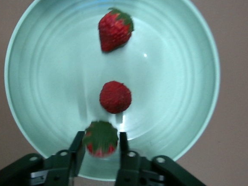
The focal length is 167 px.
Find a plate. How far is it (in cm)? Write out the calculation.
Pixel: (25, 57)
Edge pixels: (5, 66), (220, 71)
Span in pixels = sqrt((220 - 5)**2 + (71 - 66)**2) = 215 px
Actual span ~ 19.7 cm
Distance from the camera = focal length * actual span / span in pixels = 167 * 19.7 / 215 = 15.3 cm
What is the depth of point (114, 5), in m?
0.158
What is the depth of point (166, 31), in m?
0.162
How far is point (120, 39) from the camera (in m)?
0.150
